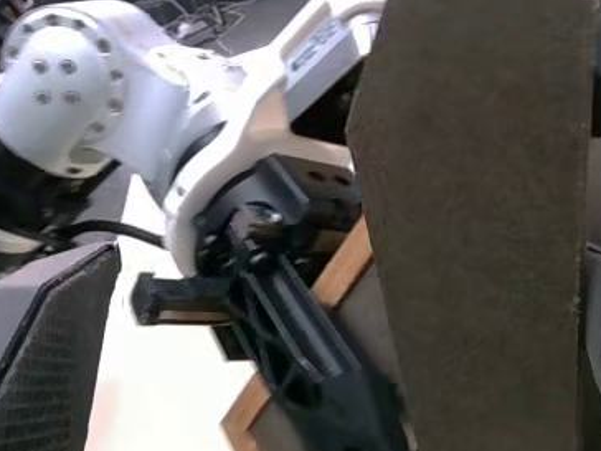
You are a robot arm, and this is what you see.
Let me check the distance from the point at (190, 189) to the point at (362, 427).
[A] 6.6 in
[B] 3.4 in
B
Measure the straight-line distance from the point at (299, 354) to the point at (231, 142).
[A] 8.2 in
[B] 1.4 in
[C] 4.6 in
[D] 2.5 in
D
How far is the point at (231, 142) from me, looking through this camera?
[A] 27.0 in
[B] 7.3 in
[C] 3.8 in
[D] 14.0 in
B
Depth of the point at (40, 308) from the viewer?
[A] 4.7 in
[B] 2.9 in
B
Tell me how far it is between the point at (40, 308) and the point at (461, 382).
[A] 6.8 in
[B] 3.1 in
B
